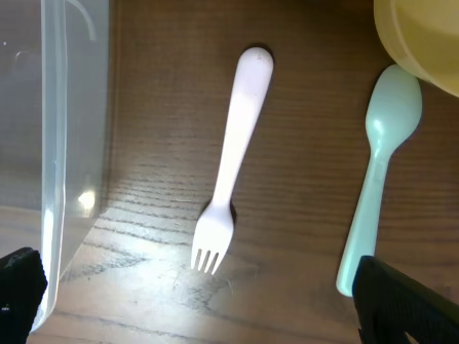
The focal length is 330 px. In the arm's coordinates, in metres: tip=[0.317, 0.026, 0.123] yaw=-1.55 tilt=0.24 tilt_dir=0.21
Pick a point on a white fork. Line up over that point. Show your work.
White fork: at (214, 229)
Where the gripper would land: (204, 171)
Offset right in the picture ≈ 0.007 m
Offset up in the picture ≈ -0.038 m
Picture right, in the arm's axes = (cos(yaw), sin(yaw)) = (cos(-1.55), sin(-1.55)) = (0.021, -1.000)
Picture up, in the arm's axes = (-sin(yaw), cos(yaw)) = (1.000, 0.021)
Move = offset right × picture right + offset up × picture up = 0.007 × (0.021, -1.000) + (-0.038) × (1.000, 0.021) = (-0.038, -0.008) m
Goal = tip + move = (0.317, 0.026) + (-0.038, -0.008) = (0.279, 0.018) m
Distance to move = √((-0.038)² + (-0.008)²) = 0.039 m
Already lined up (within 0.02 m)? 0.039 ≥ 0.02, so no
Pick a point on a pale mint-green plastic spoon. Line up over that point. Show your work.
Pale mint-green plastic spoon: at (394, 106)
Where the gripper would land: (204, 171)
Offset right in the picture ≈ 0.116 m
Offset up in the picture ≈ 0.046 m
Picture right, in the arm's axes = (cos(yaw), sin(yaw)) = (cos(-1.55), sin(-1.55)) = (0.021, -1.000)
Picture up, in the arm's axes = (-sin(yaw), cos(yaw)) = (1.000, 0.021)
Move = offset right × picture right + offset up × picture up = 0.116 × (0.021, -1.000) + 0.046 × (1.000, 0.021) = (0.048, -0.115) m
Goal = tip + move = (0.317, 0.026) + (0.048, -0.115) = (0.365, -0.089) m
Distance to move = √(0.048² + (-0.115)²) = 0.125 m
Already lined up (within 0.02 m)? 0.125 ≥ 0.02, so no
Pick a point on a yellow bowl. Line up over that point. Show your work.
Yellow bowl: at (449, 15)
Where the gripper would land: (204, 171)
Offset right in the picture ≈ 0.145 m
Offset up in the picture ≈ 0.099 m
Picture right, in the arm's axes = (cos(yaw), sin(yaw)) = (cos(-1.55), sin(-1.55)) = (0.021, -1.000)
Picture up, in the arm's axes = (-sin(yaw), cos(yaw)) = (1.000, 0.021)
Move = offset right × picture right + offset up × picture up = 0.145 × (0.021, -1.000) + 0.099 × (1.000, 0.021) = (0.102, -0.143) m
Goal = tip + move = (0.317, 0.026) + (0.102, -0.143) = (0.419, -0.117) m
Distance to move = √(0.102² + (-0.143)²) = 0.176 m
Already lined up (within 0.02 m)? 0.176 ≥ 0.02, so no
